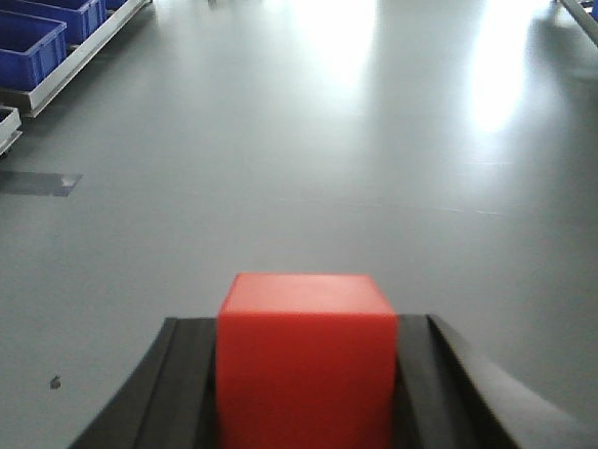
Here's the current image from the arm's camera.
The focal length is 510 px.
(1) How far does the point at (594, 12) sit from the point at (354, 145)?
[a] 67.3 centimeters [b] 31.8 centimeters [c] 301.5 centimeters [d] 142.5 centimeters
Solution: d
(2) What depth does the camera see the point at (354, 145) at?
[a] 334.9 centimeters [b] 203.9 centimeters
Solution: b
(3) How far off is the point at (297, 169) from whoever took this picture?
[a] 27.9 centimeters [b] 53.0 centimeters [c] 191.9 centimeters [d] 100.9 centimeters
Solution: c
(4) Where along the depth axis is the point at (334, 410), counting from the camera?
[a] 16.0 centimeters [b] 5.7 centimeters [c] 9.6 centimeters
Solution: c
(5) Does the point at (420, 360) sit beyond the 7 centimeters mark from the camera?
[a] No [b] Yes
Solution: b
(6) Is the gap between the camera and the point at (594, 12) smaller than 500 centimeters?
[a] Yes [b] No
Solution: a
